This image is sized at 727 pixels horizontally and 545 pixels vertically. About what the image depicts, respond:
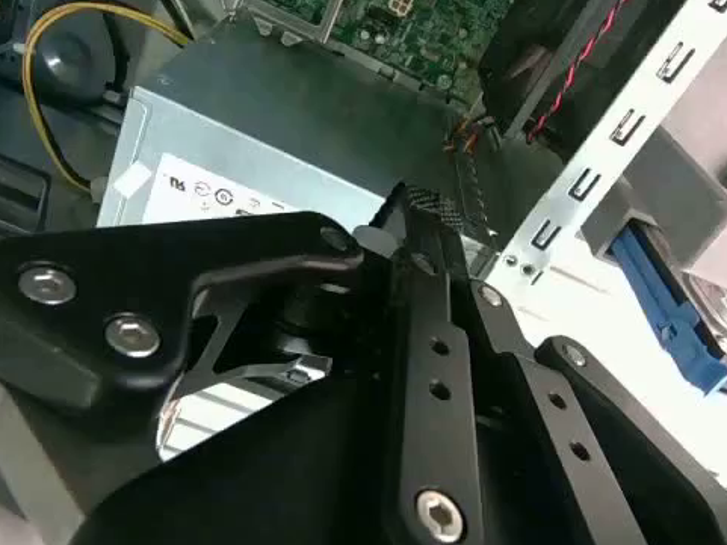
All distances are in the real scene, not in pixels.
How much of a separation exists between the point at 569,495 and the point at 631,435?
0.111 feet

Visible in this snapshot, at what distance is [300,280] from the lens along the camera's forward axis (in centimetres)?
10.5

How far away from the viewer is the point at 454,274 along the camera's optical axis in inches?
5.14

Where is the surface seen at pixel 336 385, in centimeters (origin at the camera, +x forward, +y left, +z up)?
(9.0, 0.4, -1.7)

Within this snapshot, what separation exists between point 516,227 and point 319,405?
14.3cm

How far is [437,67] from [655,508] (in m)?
0.276

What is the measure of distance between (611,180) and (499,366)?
0.114m

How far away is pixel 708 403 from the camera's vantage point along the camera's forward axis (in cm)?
47.9

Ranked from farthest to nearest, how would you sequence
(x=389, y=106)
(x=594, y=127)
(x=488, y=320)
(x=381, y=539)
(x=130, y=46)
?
(x=130, y=46) > (x=389, y=106) > (x=594, y=127) > (x=488, y=320) > (x=381, y=539)

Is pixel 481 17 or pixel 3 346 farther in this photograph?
pixel 481 17

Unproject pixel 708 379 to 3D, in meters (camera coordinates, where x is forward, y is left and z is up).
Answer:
(0.251, -0.147, -0.046)

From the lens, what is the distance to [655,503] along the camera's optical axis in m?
0.094

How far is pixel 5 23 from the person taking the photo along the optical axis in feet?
1.031

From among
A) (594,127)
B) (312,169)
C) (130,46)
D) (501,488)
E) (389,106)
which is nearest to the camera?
(501,488)

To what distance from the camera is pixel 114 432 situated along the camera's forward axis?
0.235 ft

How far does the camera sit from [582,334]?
1.464 feet

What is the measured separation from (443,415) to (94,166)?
303mm

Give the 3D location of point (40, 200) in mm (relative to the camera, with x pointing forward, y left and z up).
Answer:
(228, 123, 28)

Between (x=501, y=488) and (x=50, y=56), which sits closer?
(x=501, y=488)

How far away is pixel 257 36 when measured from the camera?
291 millimetres

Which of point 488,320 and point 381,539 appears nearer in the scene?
point 381,539

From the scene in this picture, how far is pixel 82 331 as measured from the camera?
7.0 centimetres

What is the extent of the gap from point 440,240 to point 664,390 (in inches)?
16.19
